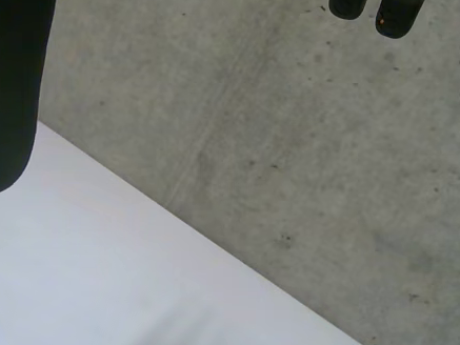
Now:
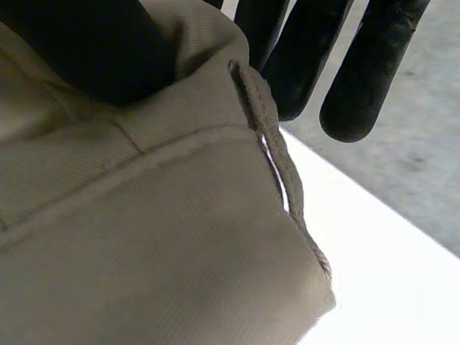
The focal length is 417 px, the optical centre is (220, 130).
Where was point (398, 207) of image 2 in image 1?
[277, 280]
